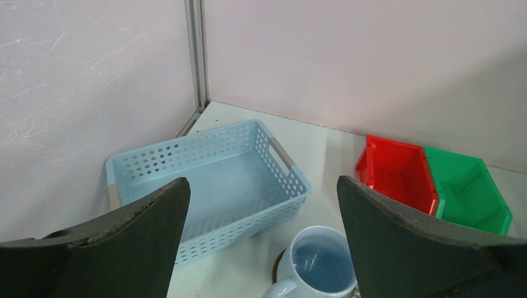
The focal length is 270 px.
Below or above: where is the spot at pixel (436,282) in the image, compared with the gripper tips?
In the image, the spot at pixel (436,282) is below the gripper tips.
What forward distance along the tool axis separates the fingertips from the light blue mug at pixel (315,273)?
Close to 34 mm.
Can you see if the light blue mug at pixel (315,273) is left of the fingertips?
No.
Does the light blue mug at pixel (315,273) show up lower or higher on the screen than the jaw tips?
In the picture, the light blue mug at pixel (315,273) appears lower than the jaw tips.
